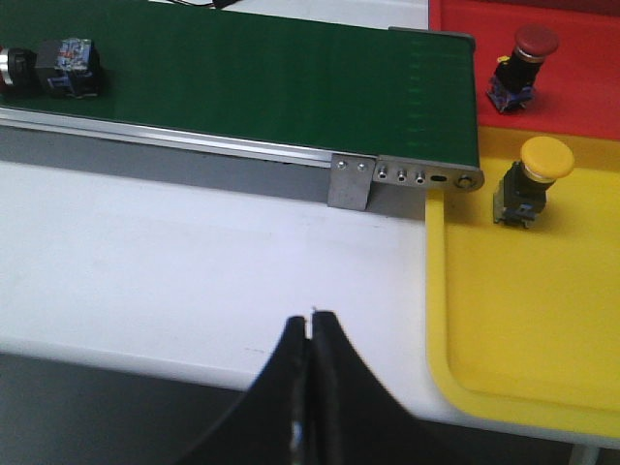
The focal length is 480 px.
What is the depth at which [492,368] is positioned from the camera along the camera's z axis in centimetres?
33.6

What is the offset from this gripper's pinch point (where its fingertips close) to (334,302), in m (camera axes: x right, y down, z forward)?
(0.018, 0.030, 0.247)

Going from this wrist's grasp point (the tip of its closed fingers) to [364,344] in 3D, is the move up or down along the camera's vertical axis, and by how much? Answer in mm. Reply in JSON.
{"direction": "down", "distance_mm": 57}

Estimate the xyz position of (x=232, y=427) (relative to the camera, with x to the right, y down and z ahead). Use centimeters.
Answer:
(-1.1, 3.0, 6.9)

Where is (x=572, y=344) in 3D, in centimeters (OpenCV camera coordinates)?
(19.1, 8.9, 34.7)

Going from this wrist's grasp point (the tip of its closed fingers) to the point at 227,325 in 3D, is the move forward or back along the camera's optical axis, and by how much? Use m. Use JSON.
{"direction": "forward", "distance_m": 0.235}

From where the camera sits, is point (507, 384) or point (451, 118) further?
point (451, 118)

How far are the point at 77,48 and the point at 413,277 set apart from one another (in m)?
0.313

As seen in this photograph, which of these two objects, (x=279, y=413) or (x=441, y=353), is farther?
(x=441, y=353)

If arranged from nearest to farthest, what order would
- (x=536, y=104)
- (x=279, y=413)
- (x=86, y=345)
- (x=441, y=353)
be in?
(x=279, y=413) → (x=441, y=353) → (x=86, y=345) → (x=536, y=104)

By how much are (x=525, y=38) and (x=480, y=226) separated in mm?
169

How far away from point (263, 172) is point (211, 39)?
124 millimetres

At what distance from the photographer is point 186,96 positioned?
38.3 centimetres

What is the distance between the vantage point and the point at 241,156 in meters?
0.371

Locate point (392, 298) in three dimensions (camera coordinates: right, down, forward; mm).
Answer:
(66, 59, 365)

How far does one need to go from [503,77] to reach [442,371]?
29.2 cm

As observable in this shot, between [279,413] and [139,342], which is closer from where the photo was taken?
[279,413]

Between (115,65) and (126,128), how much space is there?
0.229 feet

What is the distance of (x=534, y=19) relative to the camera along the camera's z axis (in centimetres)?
55.9

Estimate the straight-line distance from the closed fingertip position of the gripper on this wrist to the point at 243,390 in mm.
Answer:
243

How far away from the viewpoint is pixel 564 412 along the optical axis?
29.2 cm

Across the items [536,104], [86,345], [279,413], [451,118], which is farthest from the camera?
[536,104]

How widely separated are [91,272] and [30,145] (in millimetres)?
160

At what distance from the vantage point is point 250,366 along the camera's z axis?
13.18 inches

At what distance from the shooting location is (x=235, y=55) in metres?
0.409

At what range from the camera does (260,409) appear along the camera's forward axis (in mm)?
74

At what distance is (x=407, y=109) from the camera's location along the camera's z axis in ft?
1.249
